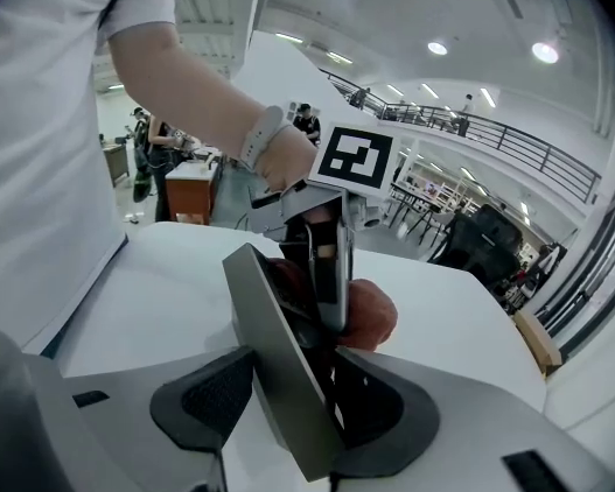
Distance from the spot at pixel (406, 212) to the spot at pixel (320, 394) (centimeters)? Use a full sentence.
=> The spot at pixel (406, 212) lies at a distance from the spot at pixel (320, 394) of about 447.6 centimeters.
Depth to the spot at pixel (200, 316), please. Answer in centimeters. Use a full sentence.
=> Measured from the camera, the spot at pixel (200, 316) is 19.8 centimeters away.
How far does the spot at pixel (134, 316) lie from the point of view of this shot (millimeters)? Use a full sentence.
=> The spot at pixel (134, 316) lies at roughly 150 millimeters from the camera.
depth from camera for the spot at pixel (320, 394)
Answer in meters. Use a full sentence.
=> Along the camera's viewing axis, the spot at pixel (320, 394) is 0.075 meters out.
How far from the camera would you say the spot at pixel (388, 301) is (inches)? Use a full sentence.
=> The spot at pixel (388, 301) is at a depth of 6.7 inches.
